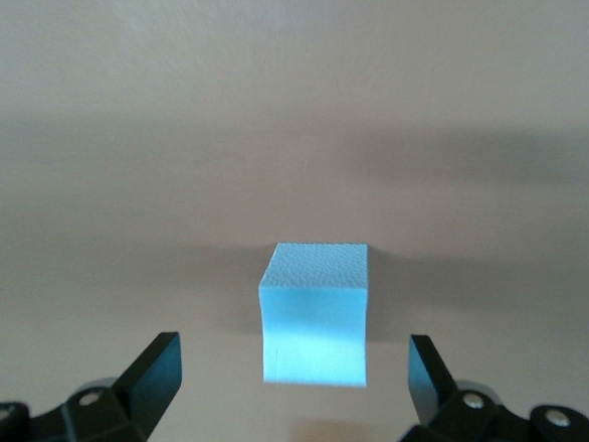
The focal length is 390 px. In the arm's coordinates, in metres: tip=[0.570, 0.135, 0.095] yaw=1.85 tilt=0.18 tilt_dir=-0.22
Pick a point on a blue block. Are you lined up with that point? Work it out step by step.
Blue block: at (314, 288)
Going straight down, the gripper lands at: (309, 295)
Error right in the image ≈ 0.002 m
Error up in the image ≈ 0.004 m
Image right, in the arm's axes = (cos(yaw), sin(yaw)) = (cos(1.85), sin(1.85)) = (-0.276, 0.961)
Image up, in the arm's axes = (-sin(yaw), cos(yaw)) = (-0.961, -0.276)
Move = error right × image right + error up × image up = 0.002 × (-0.276, 0.961) + 0.004 × (-0.961, -0.276) = (-0.004, 0.001) m
Target = tip + move = (0.570, 0.135) + (-0.004, 0.001) = (0.566, 0.136) m
Length of the move = √((-0.004)² + 0.001²) = 0.004 m
Lined up (within 0.02 m)? 0.004 < 0.02, so yes
